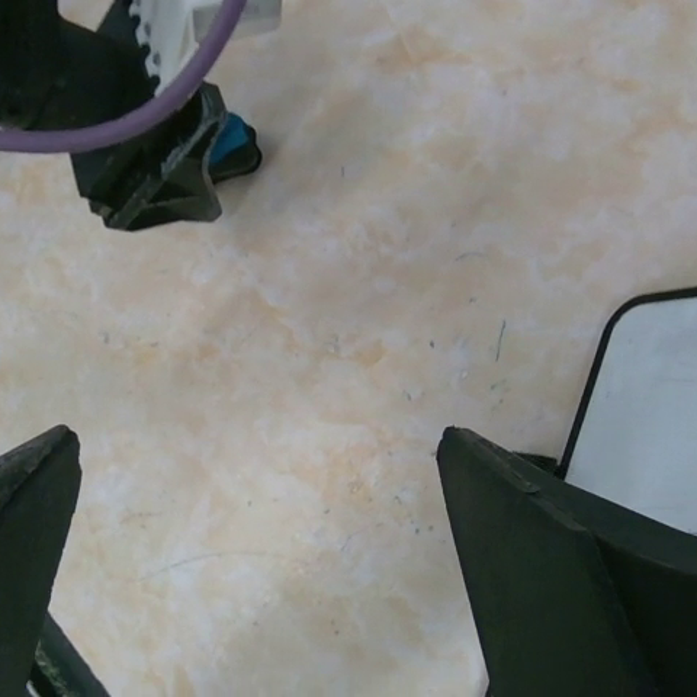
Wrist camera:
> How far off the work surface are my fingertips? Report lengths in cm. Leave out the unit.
23.8
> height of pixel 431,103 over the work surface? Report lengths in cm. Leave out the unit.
0.0
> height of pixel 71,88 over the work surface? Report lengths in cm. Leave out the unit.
17.2
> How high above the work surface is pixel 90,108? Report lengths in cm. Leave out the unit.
16.0
